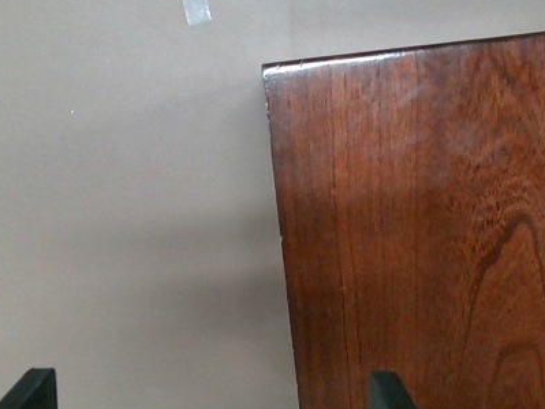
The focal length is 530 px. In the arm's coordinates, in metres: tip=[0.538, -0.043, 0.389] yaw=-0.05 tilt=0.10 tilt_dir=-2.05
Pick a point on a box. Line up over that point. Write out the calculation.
Box: pixel (474, 257)
Going straight down, the gripper lands at: (253, 174)
Offset right in the picture ~ 0.151 m
Offset up in the picture ~ -0.023 m
Picture right, in the arm's axes = (cos(yaw), sin(yaw)) = (cos(-0.05), sin(-0.05)) = (0.999, -0.050)
Picture up, in the arm's axes = (-sin(yaw), cos(yaw)) = (0.050, 0.999)
Move = offset right * picture right + offset up * picture up = 0.151 * (0.999, -0.050) + (-0.023) * (0.050, 0.999) = (0.150, -0.031) m
Goal = tip + move = (0.538, -0.043) + (0.150, -0.031) = (0.688, -0.074) m
Distance to move = sqrt(0.150**2 + (-0.031)**2) = 0.153 m
Lined up already (within 0.02 m)? 0.153 >= 0.02, so no
